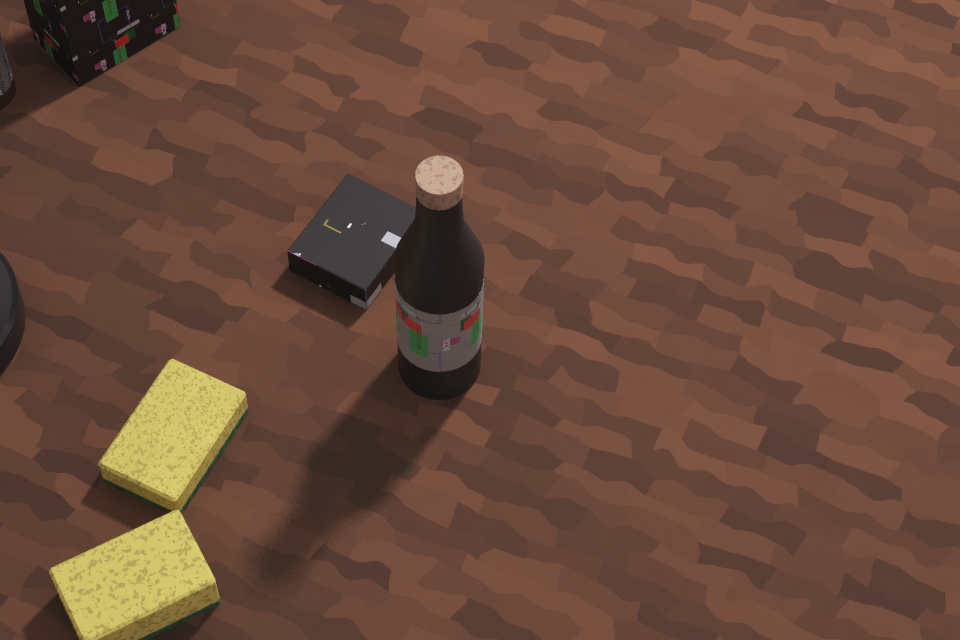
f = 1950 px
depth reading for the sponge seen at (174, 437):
135 cm
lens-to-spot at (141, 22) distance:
154 cm
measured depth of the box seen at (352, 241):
143 cm
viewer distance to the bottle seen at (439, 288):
128 cm
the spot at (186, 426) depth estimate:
135 cm
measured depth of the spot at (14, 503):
135 cm
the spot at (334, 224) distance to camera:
144 cm
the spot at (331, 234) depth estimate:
144 cm
